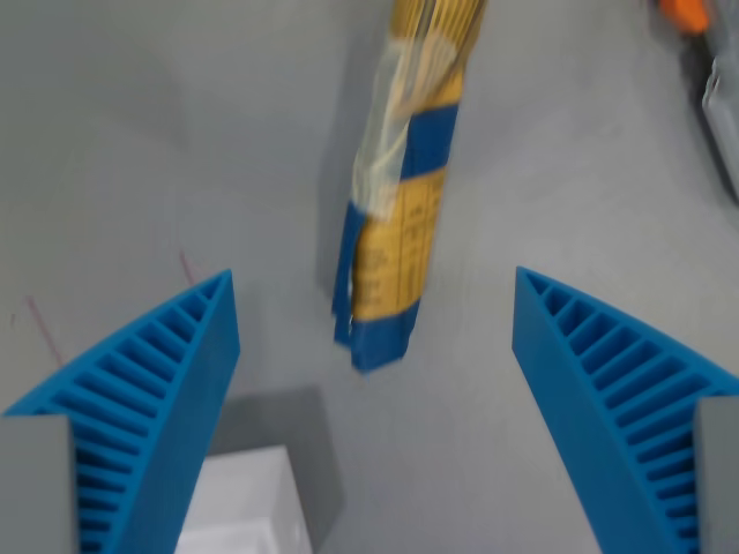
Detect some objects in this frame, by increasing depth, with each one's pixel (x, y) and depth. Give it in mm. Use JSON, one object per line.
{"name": "blue and yellow packet", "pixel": [380, 282], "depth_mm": 244}
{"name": "white box", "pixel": [247, 502], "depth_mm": 278}

